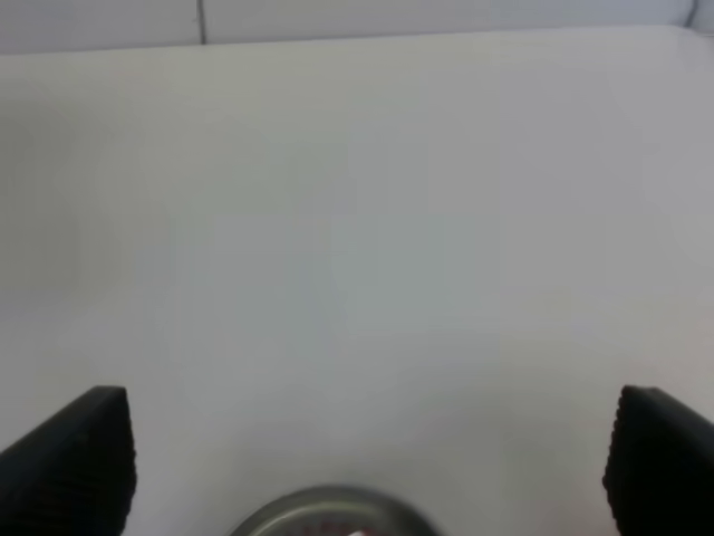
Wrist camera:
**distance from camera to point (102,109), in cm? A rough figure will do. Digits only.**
42

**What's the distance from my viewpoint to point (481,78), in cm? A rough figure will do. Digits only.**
48

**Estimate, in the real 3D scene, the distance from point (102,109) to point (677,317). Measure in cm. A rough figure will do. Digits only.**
35

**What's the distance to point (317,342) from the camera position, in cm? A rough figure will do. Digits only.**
29

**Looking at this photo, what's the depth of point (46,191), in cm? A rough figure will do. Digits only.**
36

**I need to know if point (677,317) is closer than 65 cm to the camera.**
Yep

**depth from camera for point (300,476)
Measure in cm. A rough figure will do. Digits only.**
24

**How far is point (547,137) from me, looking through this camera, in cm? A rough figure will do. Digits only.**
42

